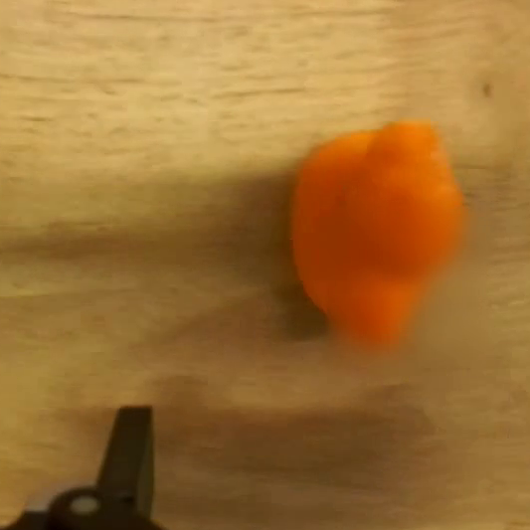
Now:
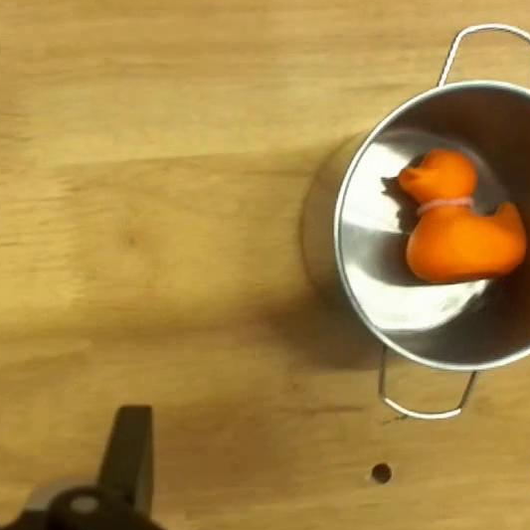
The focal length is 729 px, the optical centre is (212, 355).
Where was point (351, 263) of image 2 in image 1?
out of view
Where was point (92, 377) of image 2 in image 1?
hidden
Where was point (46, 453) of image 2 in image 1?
[310, 431]
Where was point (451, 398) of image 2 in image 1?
out of view
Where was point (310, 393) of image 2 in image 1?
out of view
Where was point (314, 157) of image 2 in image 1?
out of view
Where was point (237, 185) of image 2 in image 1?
out of view
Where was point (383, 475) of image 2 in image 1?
out of view
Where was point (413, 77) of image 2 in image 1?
out of view
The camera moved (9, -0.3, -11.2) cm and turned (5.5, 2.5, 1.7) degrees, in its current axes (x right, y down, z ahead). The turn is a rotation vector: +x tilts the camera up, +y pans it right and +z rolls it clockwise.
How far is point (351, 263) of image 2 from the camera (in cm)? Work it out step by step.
Same point in image 1: out of view, so can't triangulate
Estimated depth ≈ 30.5 cm
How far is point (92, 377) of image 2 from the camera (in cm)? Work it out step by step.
Same point in image 1: hidden, so can't triangulate
Estimated depth ≈ 30.7 cm
